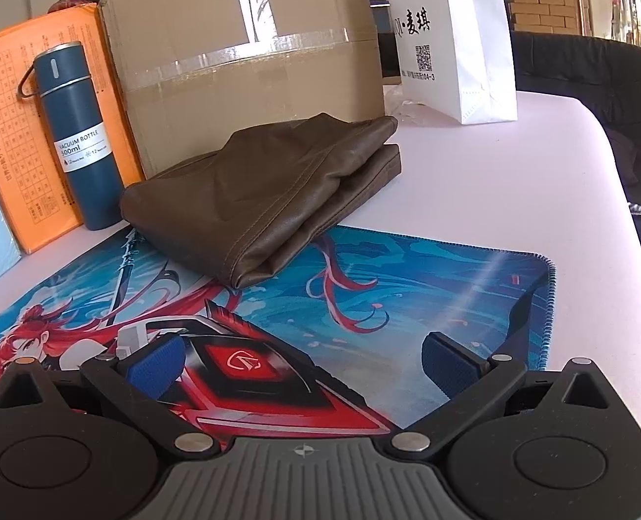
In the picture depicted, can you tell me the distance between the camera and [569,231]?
8.73 inches

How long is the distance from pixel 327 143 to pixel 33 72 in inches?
14.47

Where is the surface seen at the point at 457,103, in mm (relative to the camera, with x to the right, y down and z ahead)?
(199, -222, 469)

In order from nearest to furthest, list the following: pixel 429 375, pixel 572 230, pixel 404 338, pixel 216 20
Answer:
pixel 429 375 → pixel 404 338 → pixel 572 230 → pixel 216 20

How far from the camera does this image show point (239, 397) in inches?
6.31

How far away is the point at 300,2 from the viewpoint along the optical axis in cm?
44.3

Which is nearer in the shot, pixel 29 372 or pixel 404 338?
pixel 29 372

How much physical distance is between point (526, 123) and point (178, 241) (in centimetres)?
49.7

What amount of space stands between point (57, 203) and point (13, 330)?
0.211 m

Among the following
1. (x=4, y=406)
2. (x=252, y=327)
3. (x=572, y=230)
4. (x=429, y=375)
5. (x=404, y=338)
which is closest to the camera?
(x=4, y=406)

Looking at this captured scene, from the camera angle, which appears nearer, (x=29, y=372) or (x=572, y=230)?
(x=29, y=372)

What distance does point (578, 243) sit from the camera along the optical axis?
20.9 cm

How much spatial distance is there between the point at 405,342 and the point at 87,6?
0.517 meters

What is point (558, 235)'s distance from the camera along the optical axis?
0.725ft

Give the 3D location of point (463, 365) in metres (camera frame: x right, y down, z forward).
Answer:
(0.042, 0.031, 0.100)

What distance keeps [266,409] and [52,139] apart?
1.370 feet

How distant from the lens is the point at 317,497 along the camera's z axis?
1.78 inches

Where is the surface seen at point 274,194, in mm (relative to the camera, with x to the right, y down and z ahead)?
(-32, -46, 256)

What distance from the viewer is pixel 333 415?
0.146 metres

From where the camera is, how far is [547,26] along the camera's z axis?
294.9 cm

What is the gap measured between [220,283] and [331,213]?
0.309 feet

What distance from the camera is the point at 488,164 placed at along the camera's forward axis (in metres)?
0.346

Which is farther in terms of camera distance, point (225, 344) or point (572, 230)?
point (572, 230)
